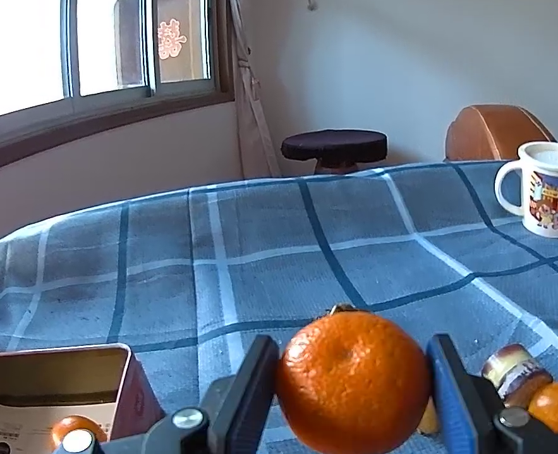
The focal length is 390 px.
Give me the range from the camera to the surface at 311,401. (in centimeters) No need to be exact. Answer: 10 cm
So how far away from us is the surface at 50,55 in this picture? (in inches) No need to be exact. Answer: 46 in
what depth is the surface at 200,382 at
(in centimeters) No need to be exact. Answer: 24 cm
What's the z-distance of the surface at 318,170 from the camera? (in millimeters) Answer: 2155 mm
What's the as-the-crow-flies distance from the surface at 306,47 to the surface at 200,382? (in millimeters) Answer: 2520 mm
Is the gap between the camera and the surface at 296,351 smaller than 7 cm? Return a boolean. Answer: False
